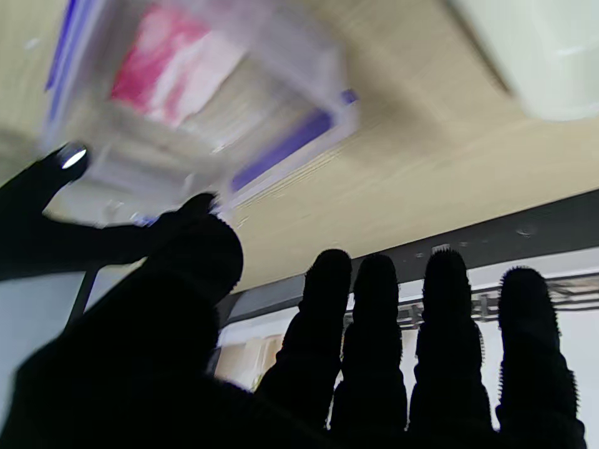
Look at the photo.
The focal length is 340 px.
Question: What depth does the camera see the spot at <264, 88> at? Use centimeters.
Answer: 26.9 cm.

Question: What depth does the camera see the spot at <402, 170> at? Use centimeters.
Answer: 37.8 cm.

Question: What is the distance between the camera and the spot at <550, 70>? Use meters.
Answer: 0.192 m.

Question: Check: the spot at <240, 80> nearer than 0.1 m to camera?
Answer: No.

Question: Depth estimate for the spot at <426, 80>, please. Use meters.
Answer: 0.254 m.

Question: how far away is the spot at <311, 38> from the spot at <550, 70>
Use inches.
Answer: 6.0 in.

